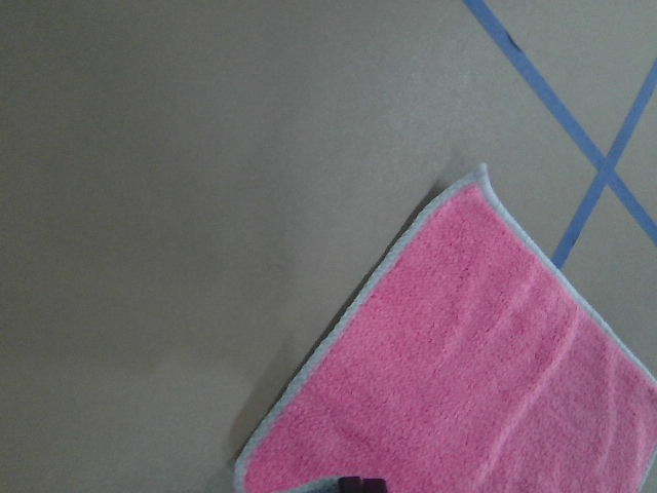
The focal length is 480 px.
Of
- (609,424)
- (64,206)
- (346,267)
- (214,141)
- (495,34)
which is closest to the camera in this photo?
(64,206)

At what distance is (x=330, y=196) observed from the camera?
211 mm

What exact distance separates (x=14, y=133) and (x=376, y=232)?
0.146 meters

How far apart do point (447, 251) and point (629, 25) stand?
194 mm

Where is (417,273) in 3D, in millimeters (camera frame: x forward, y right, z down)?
(230, 43, 12)

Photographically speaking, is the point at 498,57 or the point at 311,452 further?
the point at 498,57

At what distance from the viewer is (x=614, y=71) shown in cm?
28.4

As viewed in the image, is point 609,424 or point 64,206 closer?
point 64,206

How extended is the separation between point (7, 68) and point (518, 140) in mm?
231

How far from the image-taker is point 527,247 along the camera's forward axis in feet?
0.847

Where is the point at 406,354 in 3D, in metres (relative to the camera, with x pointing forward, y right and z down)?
(0.227, 0.037, 0.051)

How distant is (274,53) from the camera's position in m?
0.200

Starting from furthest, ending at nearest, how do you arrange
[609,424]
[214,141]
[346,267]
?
1. [609,424]
2. [346,267]
3. [214,141]

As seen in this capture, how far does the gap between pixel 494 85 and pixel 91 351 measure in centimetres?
22.4

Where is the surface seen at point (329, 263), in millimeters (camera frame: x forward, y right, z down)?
(212, 0, 7)

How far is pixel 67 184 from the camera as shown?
0.170 m

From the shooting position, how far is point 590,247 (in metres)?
0.280

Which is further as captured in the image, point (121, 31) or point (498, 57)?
point (498, 57)

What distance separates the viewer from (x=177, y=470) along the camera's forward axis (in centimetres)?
18.7

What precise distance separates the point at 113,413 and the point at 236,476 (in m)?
0.057

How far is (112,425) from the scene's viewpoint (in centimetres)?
17.8

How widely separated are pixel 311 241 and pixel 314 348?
4.7 cm

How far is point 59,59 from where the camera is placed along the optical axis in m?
0.168
